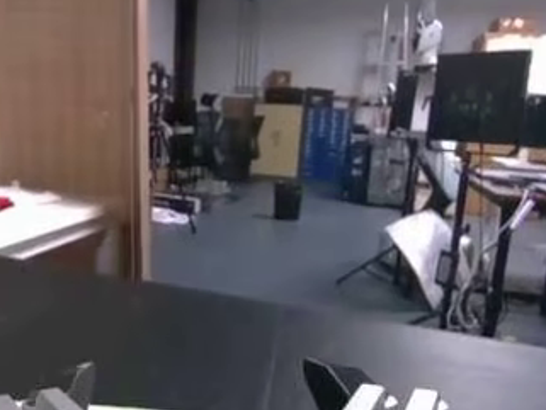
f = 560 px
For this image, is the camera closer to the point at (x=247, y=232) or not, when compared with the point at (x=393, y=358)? No
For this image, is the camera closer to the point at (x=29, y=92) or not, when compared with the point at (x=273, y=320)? No
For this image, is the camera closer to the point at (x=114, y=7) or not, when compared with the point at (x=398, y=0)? Yes
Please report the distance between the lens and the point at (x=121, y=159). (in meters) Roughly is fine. Estimated at 1.6 m.
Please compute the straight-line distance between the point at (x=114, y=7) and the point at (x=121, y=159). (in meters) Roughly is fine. Best guess: 0.4 m.
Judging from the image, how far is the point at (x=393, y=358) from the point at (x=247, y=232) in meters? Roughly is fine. I get 4.2 m.
